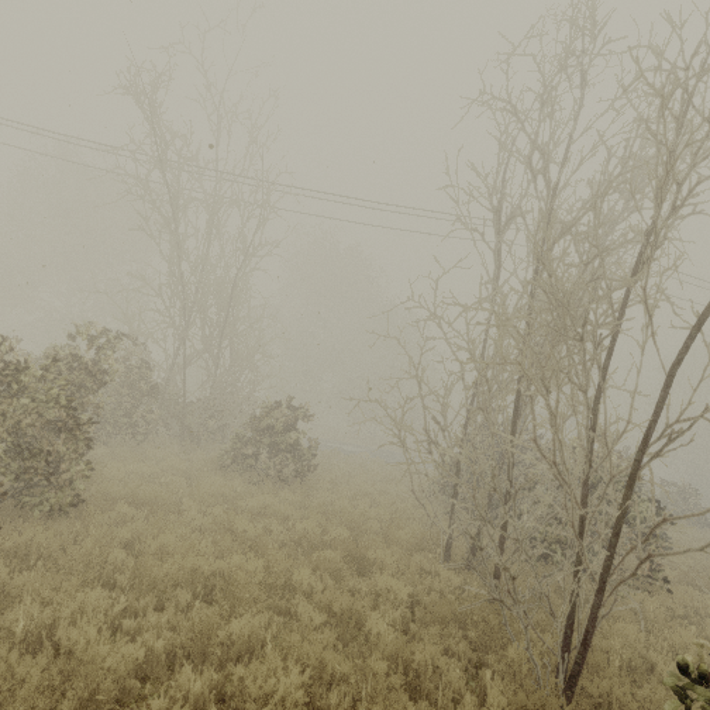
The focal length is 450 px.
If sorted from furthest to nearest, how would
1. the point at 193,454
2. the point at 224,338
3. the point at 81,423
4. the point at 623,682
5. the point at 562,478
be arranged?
the point at 224,338 → the point at 193,454 → the point at 81,423 → the point at 623,682 → the point at 562,478

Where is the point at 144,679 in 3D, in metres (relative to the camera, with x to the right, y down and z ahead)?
(-2.16, 3.33, 4.86)

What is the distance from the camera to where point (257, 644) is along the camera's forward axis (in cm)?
549

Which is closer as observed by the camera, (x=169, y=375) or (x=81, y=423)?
(x=81, y=423)

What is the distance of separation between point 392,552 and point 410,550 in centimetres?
97

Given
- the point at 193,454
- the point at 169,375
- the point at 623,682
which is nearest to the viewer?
the point at 623,682

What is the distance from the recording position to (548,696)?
4.58 metres

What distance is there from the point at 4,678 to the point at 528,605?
6.59m

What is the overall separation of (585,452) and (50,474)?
7700 mm

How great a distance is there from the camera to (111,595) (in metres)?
6.05

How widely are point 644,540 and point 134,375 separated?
1376 cm

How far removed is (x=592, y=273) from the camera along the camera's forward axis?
7.18 m

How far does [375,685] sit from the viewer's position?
470cm

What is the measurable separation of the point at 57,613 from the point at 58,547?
5.77 ft

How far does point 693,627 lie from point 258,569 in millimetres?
7677

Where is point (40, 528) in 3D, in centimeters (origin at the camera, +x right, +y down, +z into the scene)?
(-433, 238, 646)

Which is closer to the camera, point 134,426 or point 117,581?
point 117,581

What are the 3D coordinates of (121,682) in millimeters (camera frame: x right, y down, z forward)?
(-2179, 3063, 4440)

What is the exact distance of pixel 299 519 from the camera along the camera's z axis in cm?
1037

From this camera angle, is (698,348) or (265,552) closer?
(265,552)

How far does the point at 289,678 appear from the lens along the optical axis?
14.5 feet

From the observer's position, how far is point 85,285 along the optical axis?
34059 millimetres
